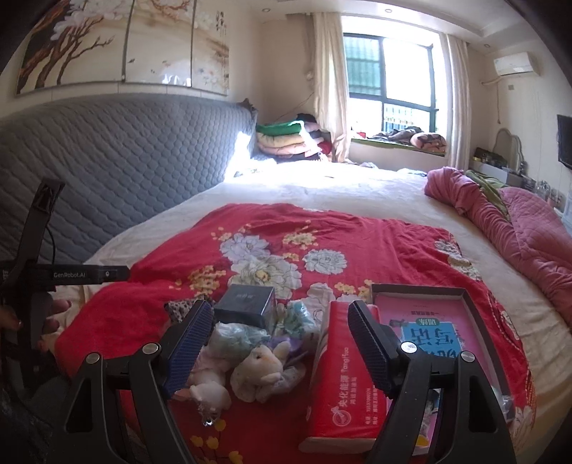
At what distance from the camera does the surface at (174, 72) appear? 95.4 centimetres.
Camera-to-surface at (422, 108) range? 254.6 centimetres.
what is the distance from camera to the surface at (406, 182) minus the distance to the surface at (429, 270) 83.3 centimetres.
distance from camera to the surface at (438, 217)? 75.5 centimetres.
Given the surface at (207, 132) and the surface at (379, 237), return the one farther from the camera. The surface at (207, 132).
Can you estimate how far the surface at (422, 108) is from the surface at (379, 237)? 355.3 centimetres.
